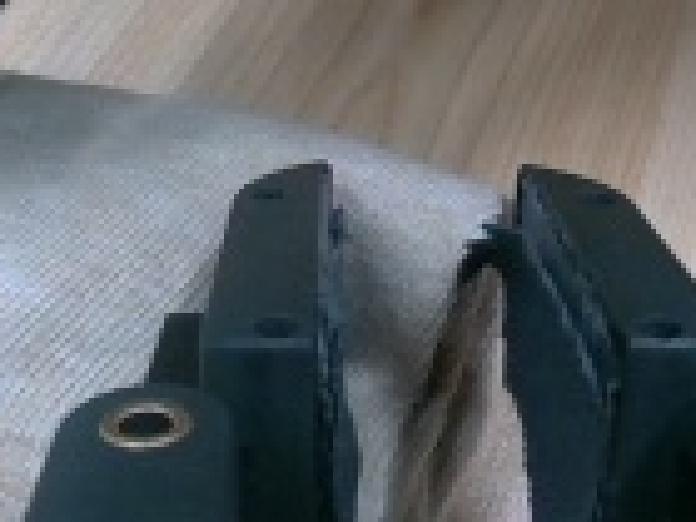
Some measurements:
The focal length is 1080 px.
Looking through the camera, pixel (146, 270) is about 0.095 m away.
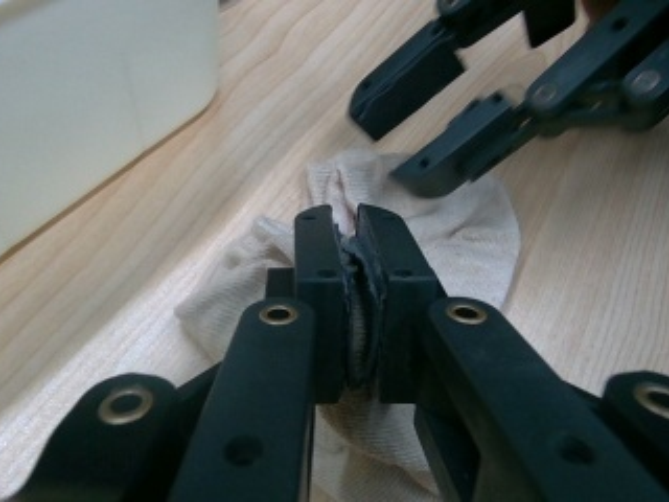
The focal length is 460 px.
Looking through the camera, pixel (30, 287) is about 0.142 m away.
